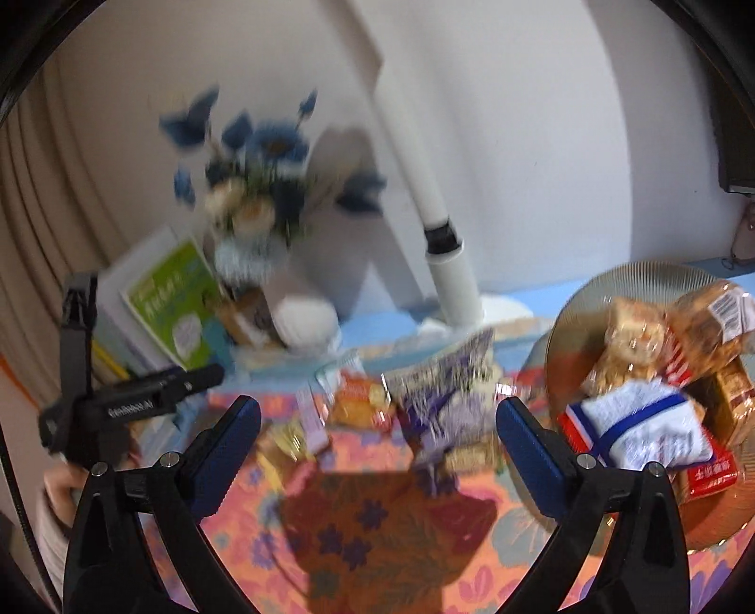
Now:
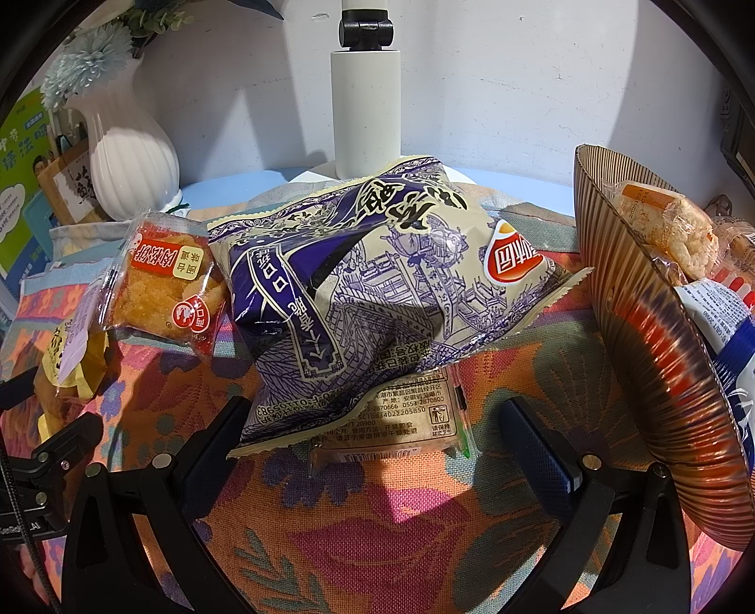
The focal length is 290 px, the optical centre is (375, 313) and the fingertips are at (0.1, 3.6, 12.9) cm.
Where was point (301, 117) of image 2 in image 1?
[414, 275]
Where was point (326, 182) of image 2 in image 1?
[439, 332]
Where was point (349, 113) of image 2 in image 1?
[445, 291]
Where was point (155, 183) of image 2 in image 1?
[324, 329]
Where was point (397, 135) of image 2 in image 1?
[476, 295]
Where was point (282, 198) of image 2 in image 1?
[417, 347]
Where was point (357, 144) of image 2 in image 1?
[454, 307]
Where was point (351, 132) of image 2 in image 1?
[449, 301]
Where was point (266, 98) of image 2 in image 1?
[387, 263]
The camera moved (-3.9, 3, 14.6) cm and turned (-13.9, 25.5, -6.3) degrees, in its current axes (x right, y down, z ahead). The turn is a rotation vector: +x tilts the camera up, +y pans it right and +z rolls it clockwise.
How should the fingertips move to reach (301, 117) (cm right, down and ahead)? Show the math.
In image 1: (414, 275)
Lens distortion: too large to triangulate
Estimated depth ≈ 21.4 cm
Right of the camera ≈ -6.8 cm
Down from the camera ≈ -17.9 cm
Offset = (right, down, depth) − fingertips = (-6.8, -17.9, 21.4) − (0.1, 3.6, 12.9) = (-6.9, -21.5, 8.5) cm
Would closing now pinch that exact spot? no
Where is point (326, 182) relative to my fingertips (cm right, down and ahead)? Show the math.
In image 1: (439, 332)
Lens distortion: too large to triangulate
Estimated depth ≈ 19.1 cm
Right of the camera ≈ -3.5 cm
Down from the camera ≈ -9.4 cm
Offset = (right, down, depth) − fingertips = (-3.5, -9.4, 19.1) − (0.1, 3.6, 12.9) = (-3.6, -13.0, 6.2) cm
Would closing now pinch that exact spot? no
